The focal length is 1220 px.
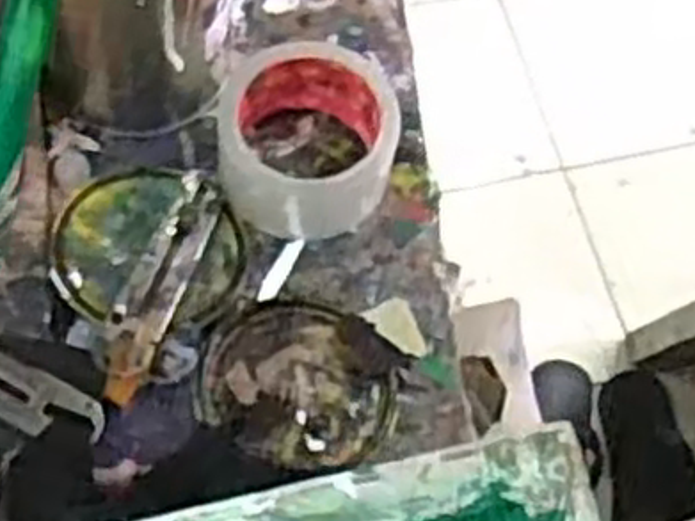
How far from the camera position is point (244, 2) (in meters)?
0.744

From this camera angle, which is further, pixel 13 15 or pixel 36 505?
pixel 36 505

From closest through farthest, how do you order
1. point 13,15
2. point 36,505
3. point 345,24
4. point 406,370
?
point 13,15 < point 36,505 < point 406,370 < point 345,24

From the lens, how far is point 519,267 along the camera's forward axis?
1.649 m

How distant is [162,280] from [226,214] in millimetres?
55

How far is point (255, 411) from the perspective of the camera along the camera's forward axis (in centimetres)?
61.7

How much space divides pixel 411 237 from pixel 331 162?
65 mm

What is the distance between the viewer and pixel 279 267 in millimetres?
662

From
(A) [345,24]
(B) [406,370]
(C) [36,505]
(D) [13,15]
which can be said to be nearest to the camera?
(D) [13,15]

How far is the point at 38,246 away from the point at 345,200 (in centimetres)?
16.8

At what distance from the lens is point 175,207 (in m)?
0.659

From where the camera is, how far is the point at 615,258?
166.6 centimetres

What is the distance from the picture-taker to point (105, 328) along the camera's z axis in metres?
0.611

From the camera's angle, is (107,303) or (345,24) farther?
(345,24)

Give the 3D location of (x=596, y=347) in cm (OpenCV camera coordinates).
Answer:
(31.9, 11.5, 161.6)

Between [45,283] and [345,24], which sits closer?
[45,283]

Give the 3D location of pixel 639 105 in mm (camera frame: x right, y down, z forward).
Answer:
(408, -216, 1788)

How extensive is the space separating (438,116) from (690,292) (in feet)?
1.368

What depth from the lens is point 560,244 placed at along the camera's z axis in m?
1.674

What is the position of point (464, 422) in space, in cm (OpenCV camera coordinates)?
(6.0, 8.5, 64.0)

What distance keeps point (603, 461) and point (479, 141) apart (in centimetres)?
48.5

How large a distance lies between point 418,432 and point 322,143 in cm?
17.8

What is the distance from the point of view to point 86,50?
2.256 feet
